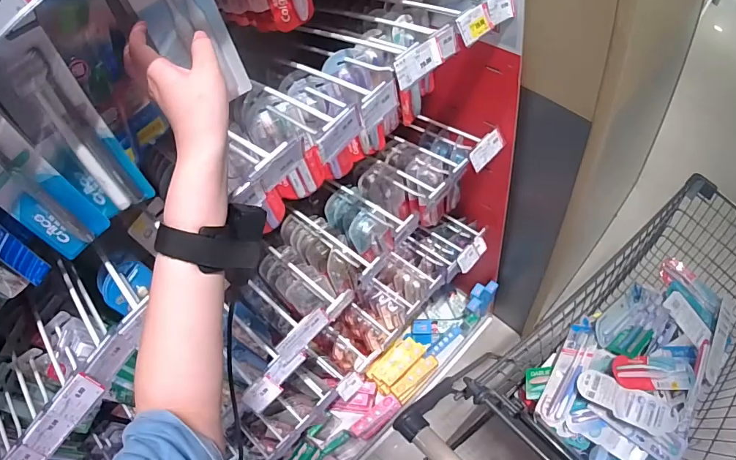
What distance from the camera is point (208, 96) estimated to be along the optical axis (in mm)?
313

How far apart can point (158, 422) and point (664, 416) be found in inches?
33.86

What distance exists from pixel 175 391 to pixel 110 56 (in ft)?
0.937

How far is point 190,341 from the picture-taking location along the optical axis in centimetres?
31.8

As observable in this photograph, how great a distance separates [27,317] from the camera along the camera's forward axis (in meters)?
0.463

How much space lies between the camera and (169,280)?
12.57 inches

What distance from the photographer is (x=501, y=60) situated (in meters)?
0.673

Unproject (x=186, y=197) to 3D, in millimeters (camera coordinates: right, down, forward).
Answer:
(-136, -27, 319)

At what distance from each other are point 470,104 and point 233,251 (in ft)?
2.030

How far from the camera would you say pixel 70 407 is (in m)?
0.361

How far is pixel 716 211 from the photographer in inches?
31.72

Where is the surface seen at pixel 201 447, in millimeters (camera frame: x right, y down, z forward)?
(-117, 149, 270)

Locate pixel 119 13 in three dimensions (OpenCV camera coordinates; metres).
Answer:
(-0.208, -0.188, 0.306)

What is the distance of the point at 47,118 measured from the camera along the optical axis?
0.299m

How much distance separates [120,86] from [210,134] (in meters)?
0.124

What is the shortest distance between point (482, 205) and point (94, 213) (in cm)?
85.4

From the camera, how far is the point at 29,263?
13.60 inches

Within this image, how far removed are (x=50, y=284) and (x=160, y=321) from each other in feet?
1.061
